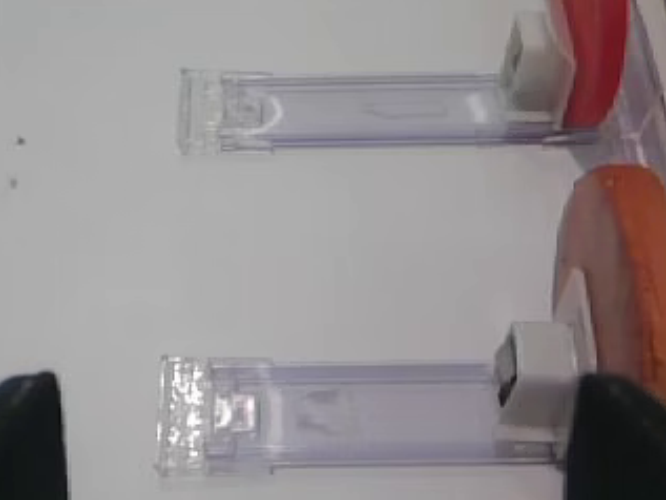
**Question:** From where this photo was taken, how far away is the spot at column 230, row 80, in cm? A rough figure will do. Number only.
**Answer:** 41

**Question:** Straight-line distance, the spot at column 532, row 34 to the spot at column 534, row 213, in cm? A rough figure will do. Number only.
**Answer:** 6

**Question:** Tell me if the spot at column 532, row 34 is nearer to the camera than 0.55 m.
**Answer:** yes

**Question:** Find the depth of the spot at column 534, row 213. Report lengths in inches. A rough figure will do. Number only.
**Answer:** 15

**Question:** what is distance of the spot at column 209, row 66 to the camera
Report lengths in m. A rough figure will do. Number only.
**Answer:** 0.41

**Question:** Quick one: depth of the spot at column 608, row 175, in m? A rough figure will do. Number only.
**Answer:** 0.28

